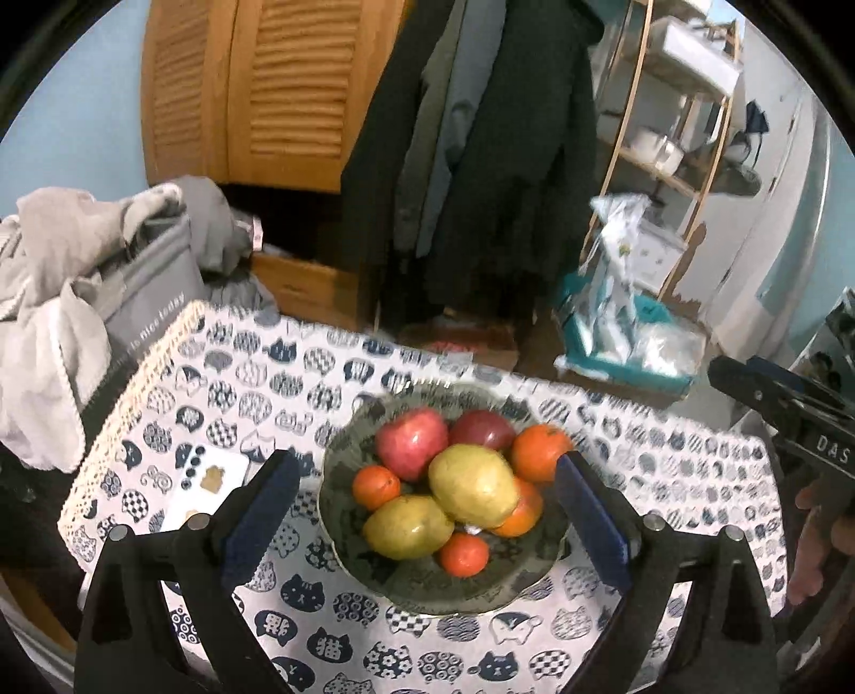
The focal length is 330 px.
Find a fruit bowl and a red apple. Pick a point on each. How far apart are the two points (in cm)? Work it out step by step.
Fruit bowl: at (420, 586), depth ≈ 25.7 cm
Red apple: at (407, 442), depth ≈ 29.2 cm
Offset across the image ≈ 14.1 cm
Depth offset = 29.2 - 25.7 = 3.5 cm
Straight-line distance = √(offset across the image² + depth offset²) = √(14.1² + 3.5²) = 14.5 cm
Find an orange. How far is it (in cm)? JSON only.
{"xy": [535, 451], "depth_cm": 27.4}
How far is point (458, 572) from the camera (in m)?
0.25
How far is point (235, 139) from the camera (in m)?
0.54
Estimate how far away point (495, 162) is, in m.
0.43
